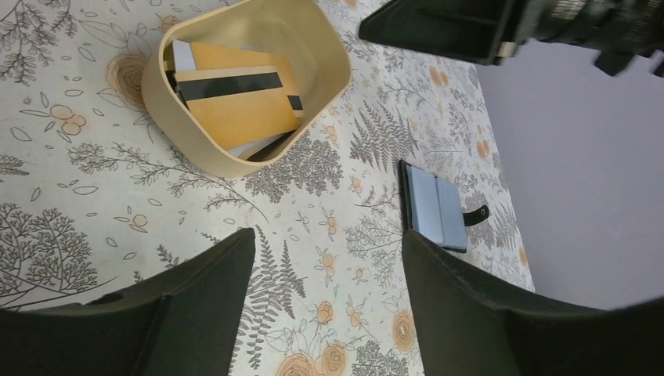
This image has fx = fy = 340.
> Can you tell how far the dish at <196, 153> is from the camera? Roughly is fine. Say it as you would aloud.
twenty-one centimetres
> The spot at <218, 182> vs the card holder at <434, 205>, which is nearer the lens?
the spot at <218, 182>
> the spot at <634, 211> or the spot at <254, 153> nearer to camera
the spot at <254, 153>
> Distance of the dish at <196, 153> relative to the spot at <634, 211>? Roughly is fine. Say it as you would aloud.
seventy-nine centimetres
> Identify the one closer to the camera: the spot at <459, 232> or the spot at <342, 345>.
the spot at <342, 345>
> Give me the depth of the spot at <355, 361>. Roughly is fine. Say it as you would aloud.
twenty-nine centimetres
